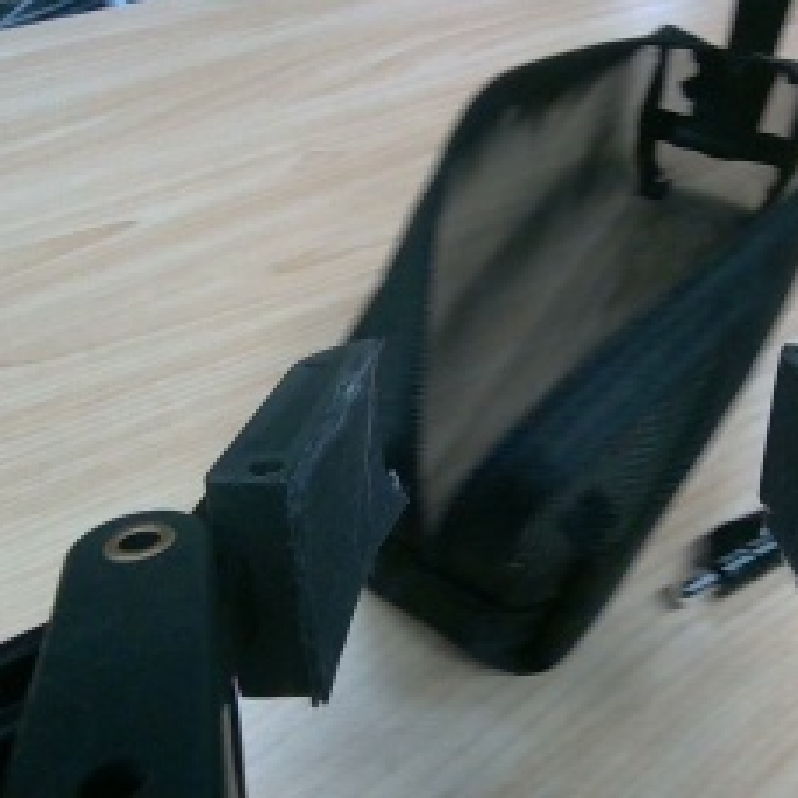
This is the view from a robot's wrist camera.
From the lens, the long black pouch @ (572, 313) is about 25 cm away.
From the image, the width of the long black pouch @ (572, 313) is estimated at 8 cm.
